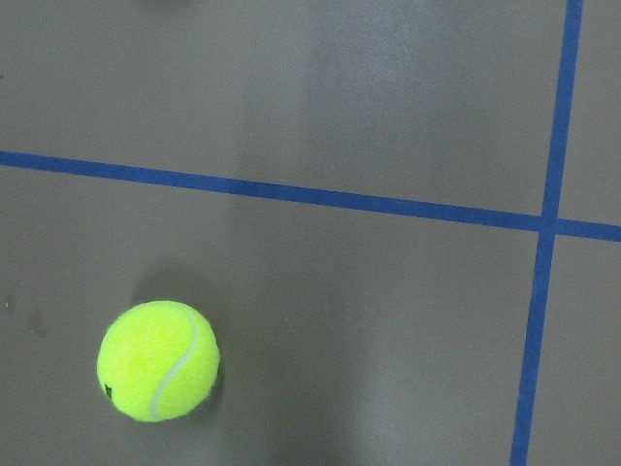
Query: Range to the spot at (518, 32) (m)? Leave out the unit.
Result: 0.290
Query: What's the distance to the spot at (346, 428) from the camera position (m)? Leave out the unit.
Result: 0.295
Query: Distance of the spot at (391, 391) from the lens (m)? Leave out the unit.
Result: 0.294
